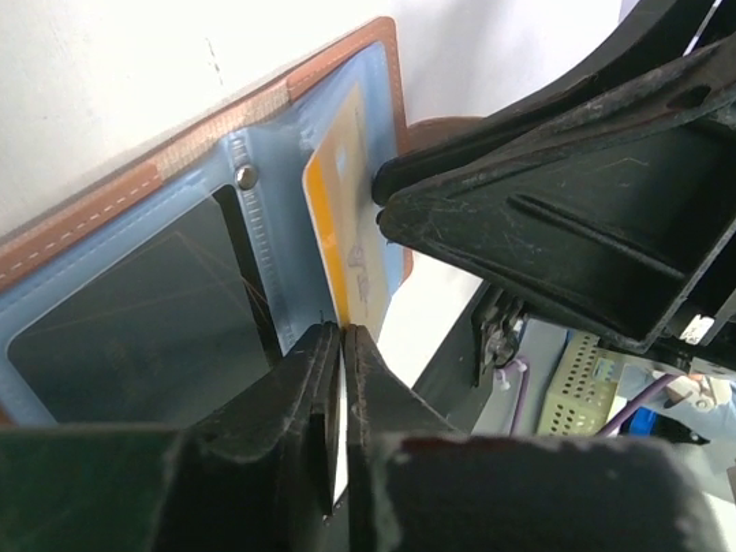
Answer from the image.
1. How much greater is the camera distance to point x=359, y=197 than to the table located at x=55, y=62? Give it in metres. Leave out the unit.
0.078
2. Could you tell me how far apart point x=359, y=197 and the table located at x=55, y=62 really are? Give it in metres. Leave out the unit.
0.092
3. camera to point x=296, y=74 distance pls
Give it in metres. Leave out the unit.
0.133
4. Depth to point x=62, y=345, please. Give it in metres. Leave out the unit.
0.093
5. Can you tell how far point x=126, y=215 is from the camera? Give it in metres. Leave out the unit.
0.098
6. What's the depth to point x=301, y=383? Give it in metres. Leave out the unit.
0.096
